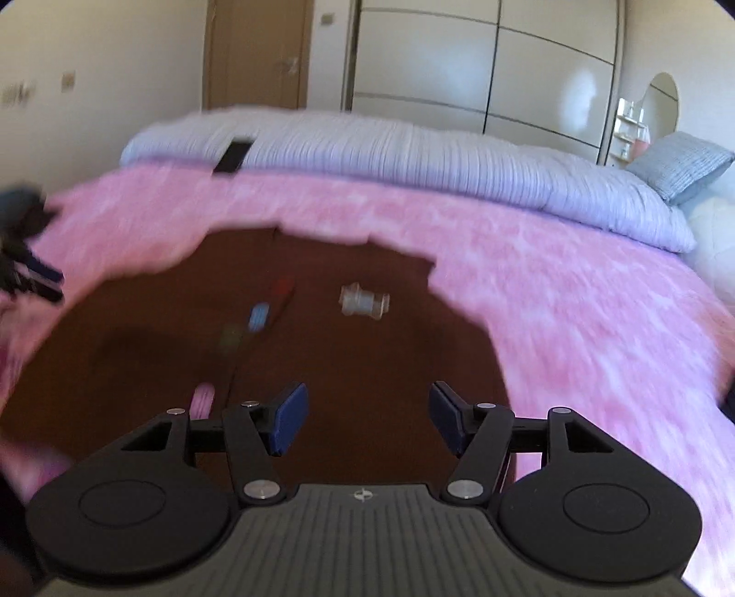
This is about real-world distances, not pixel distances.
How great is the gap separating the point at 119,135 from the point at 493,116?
7.929 feet

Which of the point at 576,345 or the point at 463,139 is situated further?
the point at 463,139

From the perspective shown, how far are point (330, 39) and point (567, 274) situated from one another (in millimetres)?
2294

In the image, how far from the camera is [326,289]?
446 millimetres

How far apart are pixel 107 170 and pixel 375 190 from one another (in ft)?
5.84

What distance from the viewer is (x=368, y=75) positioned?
76.45 inches

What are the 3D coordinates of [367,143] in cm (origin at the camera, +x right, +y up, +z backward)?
(-0.8, 52.8, -94.1)

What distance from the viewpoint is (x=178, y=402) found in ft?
0.87

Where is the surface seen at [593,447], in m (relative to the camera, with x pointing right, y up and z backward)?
(0.059, -0.034, -0.073)

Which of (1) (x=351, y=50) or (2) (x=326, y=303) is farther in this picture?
(1) (x=351, y=50)

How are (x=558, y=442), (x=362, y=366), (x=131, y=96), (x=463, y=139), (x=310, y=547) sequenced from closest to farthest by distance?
1. (x=310, y=547)
2. (x=558, y=442)
3. (x=362, y=366)
4. (x=463, y=139)
5. (x=131, y=96)

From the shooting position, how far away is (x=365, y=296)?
1.441 ft

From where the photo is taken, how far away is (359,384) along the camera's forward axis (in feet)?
1.03

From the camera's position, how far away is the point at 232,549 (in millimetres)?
41

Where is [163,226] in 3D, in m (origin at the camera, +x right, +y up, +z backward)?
(-0.416, 0.189, -0.592)

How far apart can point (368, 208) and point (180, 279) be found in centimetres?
45.5

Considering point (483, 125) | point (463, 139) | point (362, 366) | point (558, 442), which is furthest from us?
point (483, 125)

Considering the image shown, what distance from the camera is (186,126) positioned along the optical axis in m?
0.95

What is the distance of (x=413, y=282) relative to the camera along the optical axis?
1.578 feet

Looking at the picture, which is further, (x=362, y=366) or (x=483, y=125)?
(x=483, y=125)

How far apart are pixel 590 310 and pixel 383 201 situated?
530 millimetres

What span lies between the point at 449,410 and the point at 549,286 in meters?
0.52

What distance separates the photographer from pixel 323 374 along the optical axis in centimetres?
32.1
